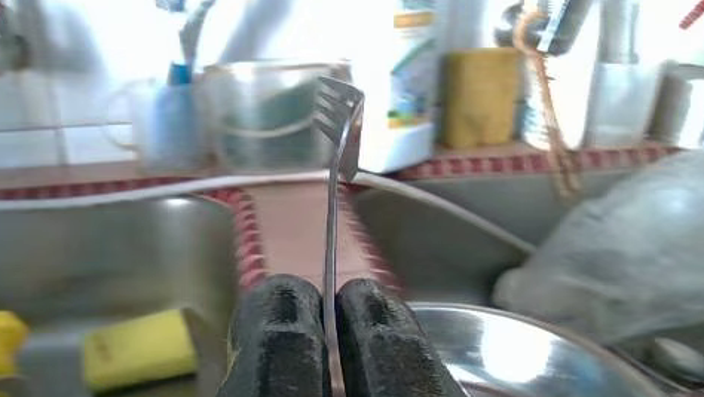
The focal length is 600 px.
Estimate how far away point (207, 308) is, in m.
0.554
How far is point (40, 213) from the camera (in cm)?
51.7
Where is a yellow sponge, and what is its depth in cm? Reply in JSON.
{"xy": [144, 350], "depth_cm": 53.0}
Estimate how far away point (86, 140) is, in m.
0.586
